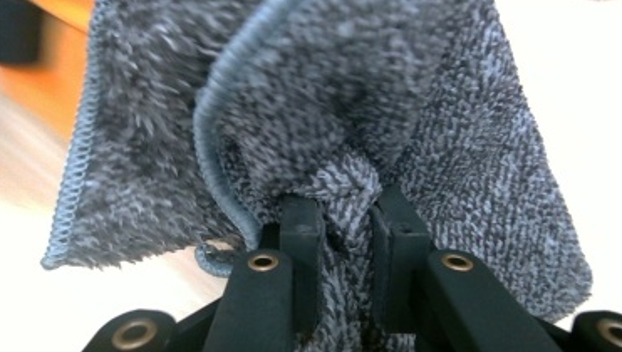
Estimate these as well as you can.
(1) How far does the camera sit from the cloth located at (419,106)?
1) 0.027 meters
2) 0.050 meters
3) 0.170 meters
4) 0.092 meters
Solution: 4) 0.092 meters
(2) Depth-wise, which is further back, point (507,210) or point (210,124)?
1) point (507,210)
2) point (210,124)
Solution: 1) point (507,210)
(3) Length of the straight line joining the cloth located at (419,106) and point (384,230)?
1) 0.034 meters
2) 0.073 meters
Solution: 1) 0.034 meters
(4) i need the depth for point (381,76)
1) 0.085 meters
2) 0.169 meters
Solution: 1) 0.085 meters
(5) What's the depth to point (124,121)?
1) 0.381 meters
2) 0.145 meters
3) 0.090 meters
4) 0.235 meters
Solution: 3) 0.090 meters
